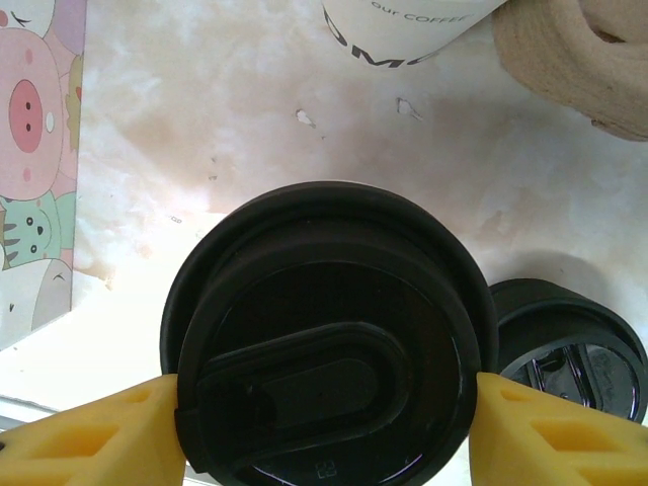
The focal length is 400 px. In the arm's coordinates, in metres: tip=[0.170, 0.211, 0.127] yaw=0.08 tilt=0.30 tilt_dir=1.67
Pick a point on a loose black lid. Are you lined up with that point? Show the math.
Loose black lid: at (573, 349)
Spot straight below the gripper: (326, 397)
Offset right in the picture ≈ 0.110 m
Offset up in the picture ≈ -0.023 m (measured in the arm's xy plane; from this camera angle, the point appears above the landing spot)
Picture right, in the arm's axes = (cos(yaw), sin(yaw)) = (cos(0.08), sin(0.08)) = (0.997, 0.080)
Picture up, in the arm's axes = (-sin(yaw), cos(yaw)) = (-0.080, 0.997)
Move = offset right * picture right + offset up * picture up = 0.110 * (0.997, 0.080) + (-0.023) * (-0.080, 0.997) = (0.112, -0.014) m
Target = tip + move = (0.170, 0.211) + (0.112, -0.014) = (0.282, 0.197) m
Distance to move = sqrt(0.112^2 + (-0.014)^2) = 0.113 m
Lined up (within 0.02 m)? 0.113 >= 0.02, so no
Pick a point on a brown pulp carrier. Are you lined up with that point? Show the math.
Brown pulp carrier: at (577, 61)
Spot straight below the gripper: (326, 397)
Offset right in the picture ≈ 0.082 m
Offset up in the picture ≈ 0.089 m
Picture right, in the arm's axes = (cos(yaw), sin(yaw)) = (cos(0.08), sin(0.08)) = (0.997, 0.080)
Picture up, in the arm's axes = (-sin(yaw), cos(yaw)) = (-0.080, 0.997)
Move = offset right * picture right + offset up * picture up = 0.082 * (0.997, 0.080) + 0.089 * (-0.080, 0.997) = (0.075, 0.095) m
Target = tip + move = (0.170, 0.211) + (0.075, 0.095) = (0.245, 0.306) m
Distance to move = sqrt(0.075^2 + 0.095^2) = 0.121 m
Lined up (within 0.02 m)? 0.121 >= 0.02, so no
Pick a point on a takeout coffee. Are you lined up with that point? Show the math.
Takeout coffee: at (324, 333)
Spot straight below the gripper: (326, 397)
Offset right in the picture ≈ 0.000 m
Offset up in the picture ≈ 0.017 m
Picture right, in the arm's axes = (cos(yaw), sin(yaw)) = (cos(0.08), sin(0.08)) = (0.997, 0.080)
Picture up, in the arm's axes = (-sin(yaw), cos(yaw)) = (-0.080, 0.997)
Move = offset right * picture right + offset up * picture up = 0.000 * (0.997, 0.080) + 0.017 * (-0.080, 0.997) = (-0.001, 0.017) m
Target = tip + move = (0.170, 0.211) + (-0.001, 0.017) = (0.169, 0.228) m
Distance to move = sqrt((-0.001)^2 + 0.017^2) = 0.017 m
Lined up (within 0.02 m)? 0.017 < 0.02, so yes
